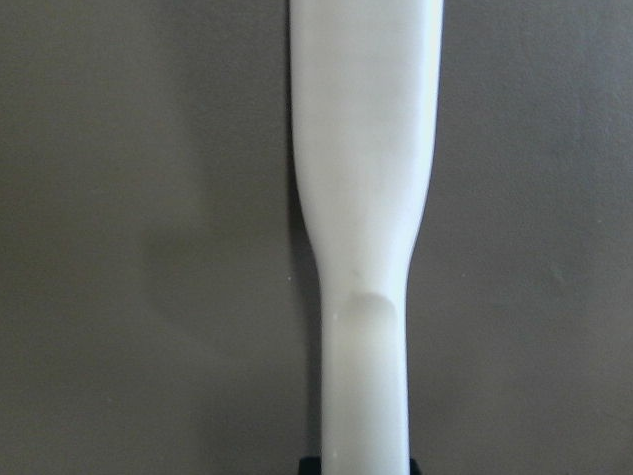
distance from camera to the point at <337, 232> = 16 centimetres
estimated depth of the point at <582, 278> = 19 centimetres
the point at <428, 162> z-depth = 16 centimetres
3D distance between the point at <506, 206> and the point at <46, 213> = 19 centimetres
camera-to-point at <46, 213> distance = 19 centimetres
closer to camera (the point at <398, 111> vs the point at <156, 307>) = The point at <398, 111>
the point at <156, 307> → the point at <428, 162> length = 13 centimetres
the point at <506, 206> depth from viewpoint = 19 centimetres
